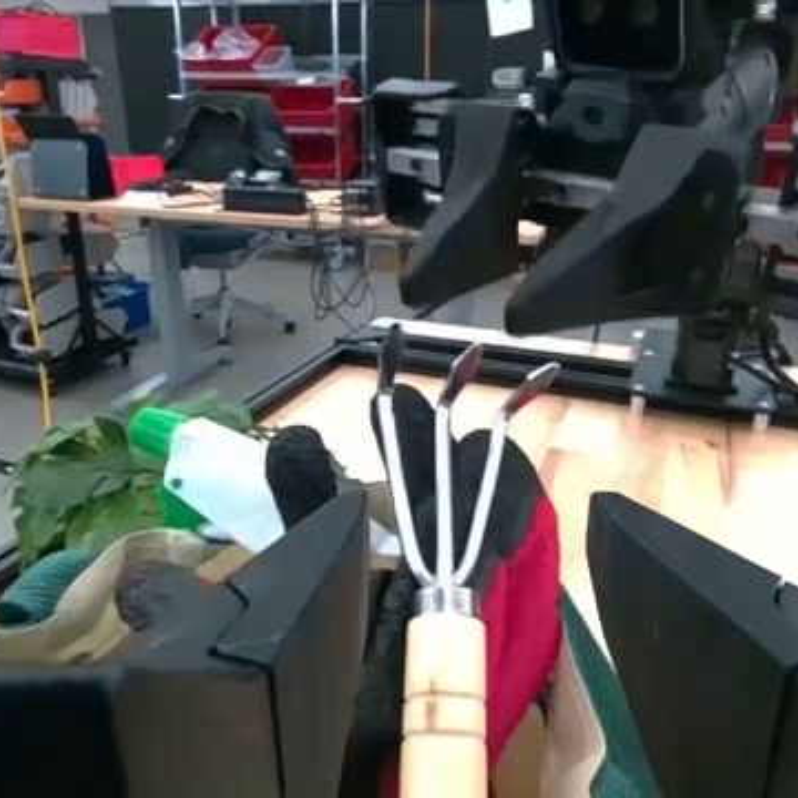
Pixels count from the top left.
Is the gripper to the left of the green spray bottle at (196, 462) in the image? True or false?
false
Question for the scene: gripper goes 0.13 meters ahead in its facing direction — is the green spray bottle at (196, 462) still beyond it? True or false?
false
